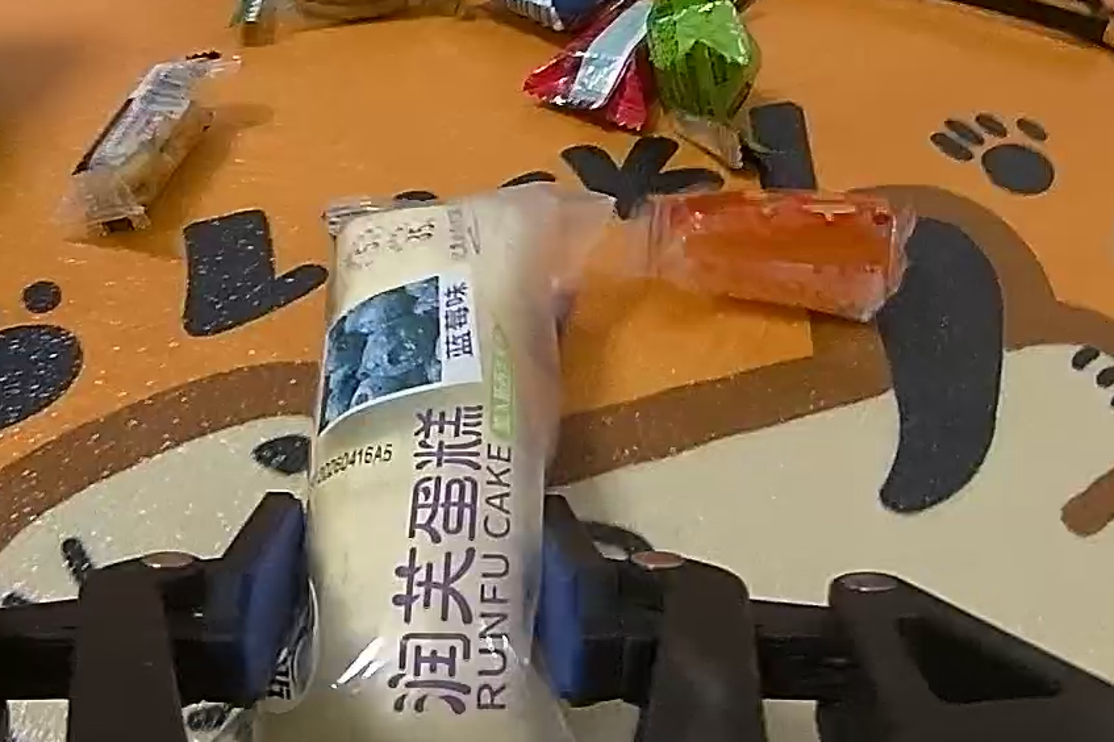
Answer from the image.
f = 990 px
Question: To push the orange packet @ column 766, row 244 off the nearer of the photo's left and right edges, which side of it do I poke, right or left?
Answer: left

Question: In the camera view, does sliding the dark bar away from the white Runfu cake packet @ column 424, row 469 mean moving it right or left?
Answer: left

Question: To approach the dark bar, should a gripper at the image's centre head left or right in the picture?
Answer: left

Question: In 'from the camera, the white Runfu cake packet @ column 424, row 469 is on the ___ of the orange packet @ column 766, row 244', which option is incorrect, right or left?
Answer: right

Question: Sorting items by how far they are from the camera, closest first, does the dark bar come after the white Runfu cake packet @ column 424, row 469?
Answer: yes

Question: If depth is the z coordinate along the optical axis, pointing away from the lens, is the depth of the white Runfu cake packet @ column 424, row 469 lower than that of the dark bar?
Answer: yes

